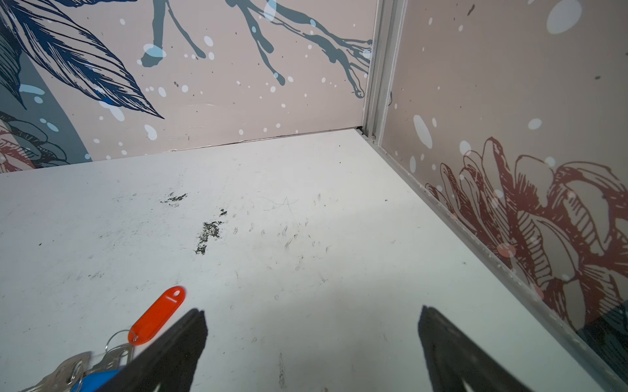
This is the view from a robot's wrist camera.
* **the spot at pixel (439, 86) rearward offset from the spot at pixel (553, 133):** 12.1 centimeters
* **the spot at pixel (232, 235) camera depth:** 26.2 centimeters
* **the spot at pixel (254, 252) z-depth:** 24.4 centimeters
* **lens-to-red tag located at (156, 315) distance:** 19.1 centimeters
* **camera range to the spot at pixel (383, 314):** 19.5 centimeters
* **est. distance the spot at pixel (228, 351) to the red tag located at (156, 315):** 7.4 centimeters
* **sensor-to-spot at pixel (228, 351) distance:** 17.4 centimeters
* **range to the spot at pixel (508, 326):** 18.7 centimeters
